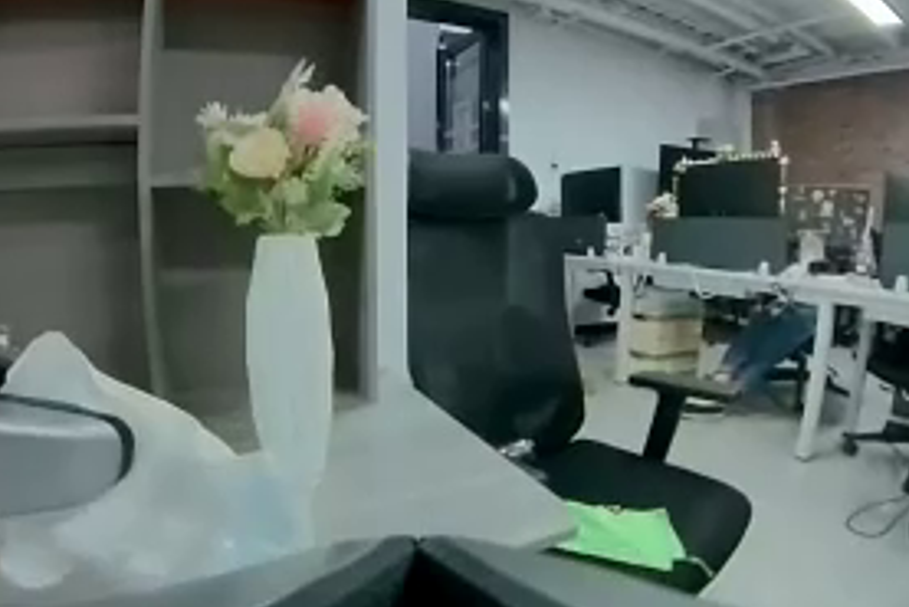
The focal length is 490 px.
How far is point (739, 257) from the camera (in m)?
2.097
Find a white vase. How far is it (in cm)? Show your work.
Location: (290, 303)
Edge pixels: (247, 367), (333, 367)
Size in the image = 333 - 247 = 86 px
Actual size ≈ 7.1 cm
Distance from the camera = focal length × actual size / size in the image = 490 × 7.1 / 86 = 40.5 cm
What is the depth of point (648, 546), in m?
0.696
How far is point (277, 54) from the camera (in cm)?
62.0
